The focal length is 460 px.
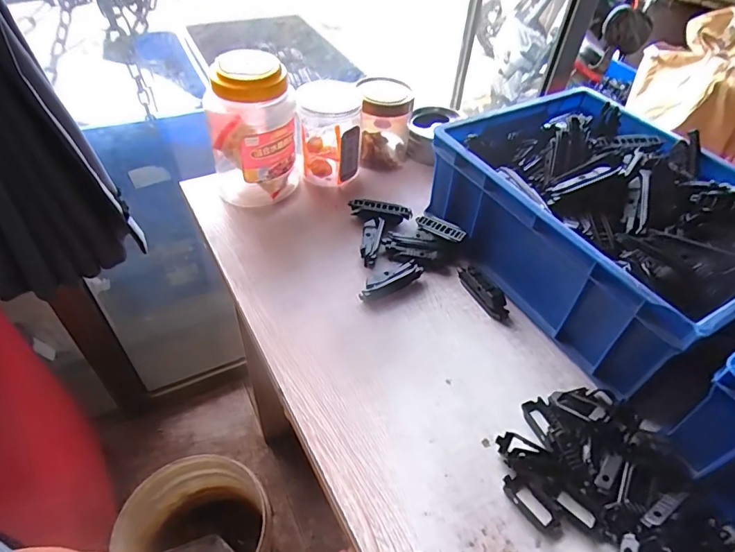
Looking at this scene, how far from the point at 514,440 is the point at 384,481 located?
4.64 inches

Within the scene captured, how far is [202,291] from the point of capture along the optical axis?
4.899 feet

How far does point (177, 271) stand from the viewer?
1.406m

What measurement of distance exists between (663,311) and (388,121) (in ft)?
1.559

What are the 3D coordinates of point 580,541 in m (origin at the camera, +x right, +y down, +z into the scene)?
(0.164, 0.204, 0.356)

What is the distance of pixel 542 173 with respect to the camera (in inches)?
20.88

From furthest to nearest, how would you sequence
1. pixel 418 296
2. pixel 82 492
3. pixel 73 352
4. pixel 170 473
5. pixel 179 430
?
pixel 73 352, pixel 179 430, pixel 82 492, pixel 170 473, pixel 418 296

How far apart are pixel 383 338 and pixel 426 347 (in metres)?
0.045

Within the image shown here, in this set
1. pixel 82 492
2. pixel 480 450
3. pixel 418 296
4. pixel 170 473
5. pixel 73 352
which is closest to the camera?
pixel 480 450

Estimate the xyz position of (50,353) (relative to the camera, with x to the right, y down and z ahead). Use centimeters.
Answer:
(-85.1, 20.8, 124.5)

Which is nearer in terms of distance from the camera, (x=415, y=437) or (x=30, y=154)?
(x=415, y=437)

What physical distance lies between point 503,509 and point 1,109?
0.625 meters

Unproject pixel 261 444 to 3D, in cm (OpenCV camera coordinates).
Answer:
(-27.0, 43.0, 118.3)

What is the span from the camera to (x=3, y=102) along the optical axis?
0.489 meters

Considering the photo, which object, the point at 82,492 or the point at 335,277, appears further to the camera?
the point at 82,492

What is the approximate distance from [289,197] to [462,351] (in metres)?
0.318

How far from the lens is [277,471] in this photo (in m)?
1.142

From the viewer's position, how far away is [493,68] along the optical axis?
2475 millimetres

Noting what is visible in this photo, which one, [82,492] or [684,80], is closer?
[82,492]

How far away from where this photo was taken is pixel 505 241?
0.496 metres

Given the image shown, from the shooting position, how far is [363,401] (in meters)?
0.427

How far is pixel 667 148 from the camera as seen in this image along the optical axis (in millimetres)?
530

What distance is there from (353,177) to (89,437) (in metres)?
0.941
